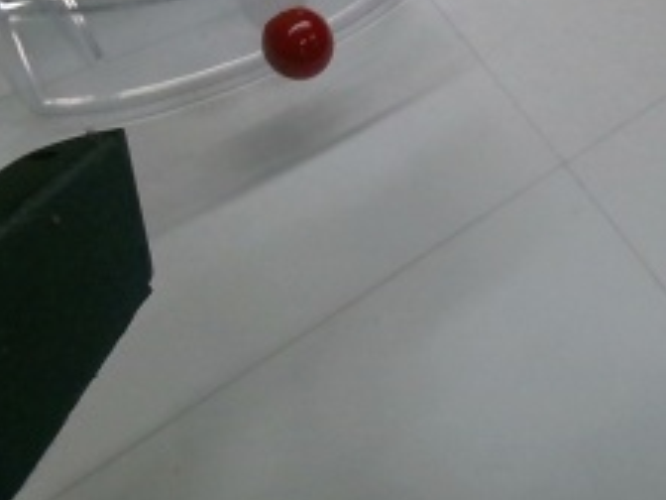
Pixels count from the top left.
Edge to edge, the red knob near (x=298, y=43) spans 1.6 centimetres.
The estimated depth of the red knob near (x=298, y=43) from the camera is 15.0 centimetres.
